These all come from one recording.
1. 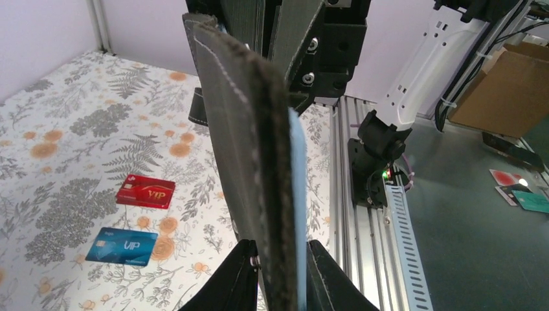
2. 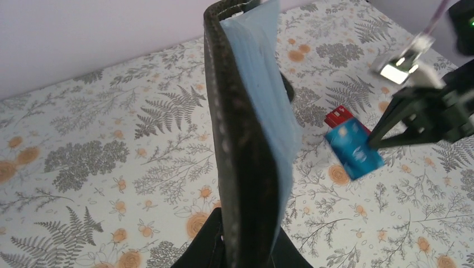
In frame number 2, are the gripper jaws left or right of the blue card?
Left
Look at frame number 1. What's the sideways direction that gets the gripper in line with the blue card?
Left
